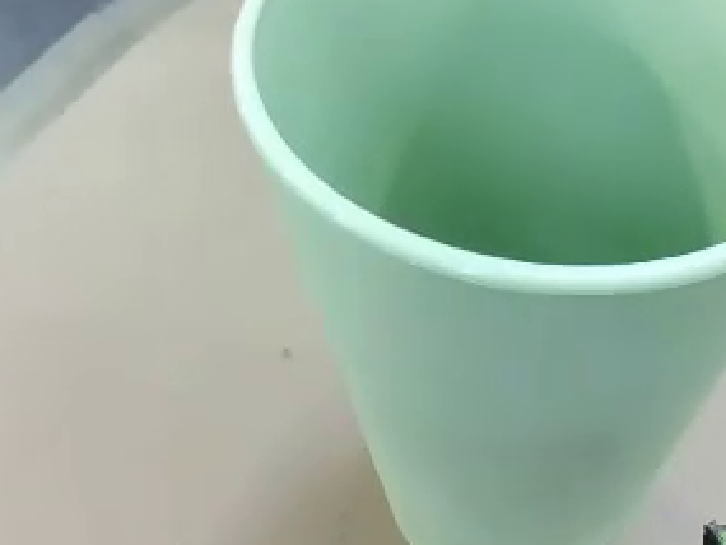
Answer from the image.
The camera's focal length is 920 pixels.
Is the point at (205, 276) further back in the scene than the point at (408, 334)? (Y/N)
Y

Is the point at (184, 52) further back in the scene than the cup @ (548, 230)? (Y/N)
Y

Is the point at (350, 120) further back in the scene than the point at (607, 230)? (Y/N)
N

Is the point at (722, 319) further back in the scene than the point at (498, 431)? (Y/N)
N

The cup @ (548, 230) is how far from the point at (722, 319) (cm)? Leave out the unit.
9.7

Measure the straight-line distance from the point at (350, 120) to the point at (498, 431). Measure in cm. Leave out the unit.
6.2

